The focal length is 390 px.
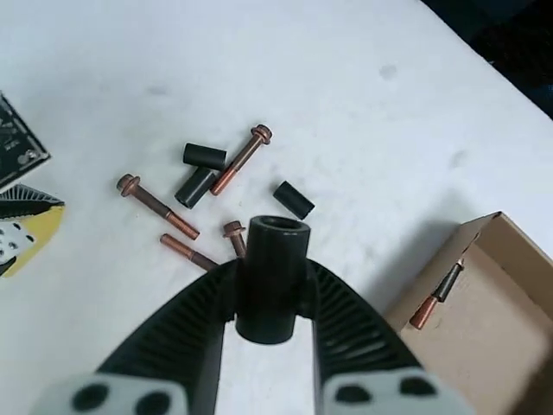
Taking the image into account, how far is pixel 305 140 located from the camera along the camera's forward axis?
0.347m

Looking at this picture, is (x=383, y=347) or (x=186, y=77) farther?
(x=186, y=77)

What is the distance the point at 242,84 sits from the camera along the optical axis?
0.349 metres

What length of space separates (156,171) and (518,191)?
0.333m

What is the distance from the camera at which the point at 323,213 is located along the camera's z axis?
13.15 inches

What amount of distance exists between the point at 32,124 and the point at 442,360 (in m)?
0.382

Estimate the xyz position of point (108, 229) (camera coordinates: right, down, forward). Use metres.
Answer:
(-0.136, 0.017, 0.301)

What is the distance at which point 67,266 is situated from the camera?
29.0 centimetres

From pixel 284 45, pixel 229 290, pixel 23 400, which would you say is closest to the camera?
pixel 229 290

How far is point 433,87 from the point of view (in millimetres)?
383

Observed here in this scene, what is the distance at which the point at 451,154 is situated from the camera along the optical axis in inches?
14.52

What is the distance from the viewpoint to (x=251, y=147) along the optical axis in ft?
1.066

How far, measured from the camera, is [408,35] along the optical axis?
0.395 m

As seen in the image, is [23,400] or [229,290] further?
[23,400]

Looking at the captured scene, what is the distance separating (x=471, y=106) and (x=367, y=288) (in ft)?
0.690

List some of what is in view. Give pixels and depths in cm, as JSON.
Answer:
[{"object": "sleeve", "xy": [275, 260], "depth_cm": 11.0}, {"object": "cardboard box", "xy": [509, 333], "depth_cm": 34.0}]

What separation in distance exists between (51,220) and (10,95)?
12.2cm

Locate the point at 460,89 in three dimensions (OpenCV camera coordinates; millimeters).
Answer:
(175, -117, 388)
